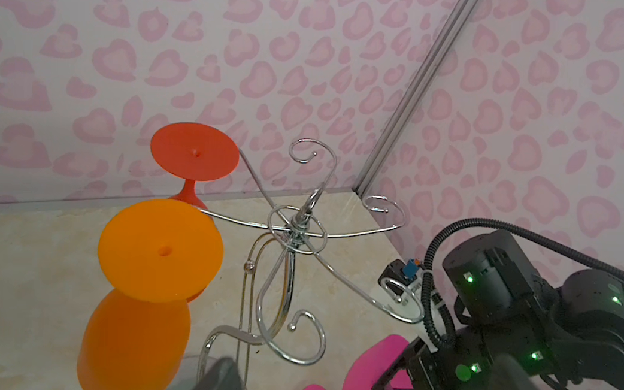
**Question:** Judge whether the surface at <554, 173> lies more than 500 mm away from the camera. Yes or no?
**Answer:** Yes.

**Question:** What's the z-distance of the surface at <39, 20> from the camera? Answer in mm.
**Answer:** 534 mm.

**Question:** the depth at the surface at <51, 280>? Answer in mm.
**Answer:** Looks like 606 mm.

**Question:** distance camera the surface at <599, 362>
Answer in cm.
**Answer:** Roughly 30.3 cm from the viewpoint.

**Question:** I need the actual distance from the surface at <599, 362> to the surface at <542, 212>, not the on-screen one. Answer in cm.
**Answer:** Somewhere around 52.1 cm.

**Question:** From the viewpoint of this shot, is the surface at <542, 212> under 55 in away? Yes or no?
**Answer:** Yes.

